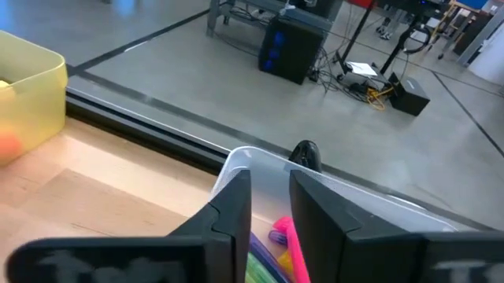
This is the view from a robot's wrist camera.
How far vertically does the yellow bin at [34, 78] sit from the gripper's forward line, in the gripper's own frame? A rough figure will do. Answer in a sentence. Answer: In the wrist view, the vertical jog that puts the tool tip in line with the yellow bin is 33 millimeters up.
would 200 millimeters of forward travel leave the gripper short of the pink marker
Reply YES or NO. Answer: NO
alignment move for the pink marker? A rough figure will do. Answer in a sentence. Answer: Aligning the claw with the pink marker in the end effector's frame takes 17 millimeters to the right and 83 millimeters down.
Relative to where the hand is now, is the yellow bin left or right? Answer in a sentence. Answer: For alignment with the yellow bin, the direction of travel is left.
how far forward along the gripper's axis is the yellow bin relative to the finger tips
A rough figure will do. Answer in a sentence. Answer: To be level with the yellow bin, the gripper must still advance 91 millimeters.
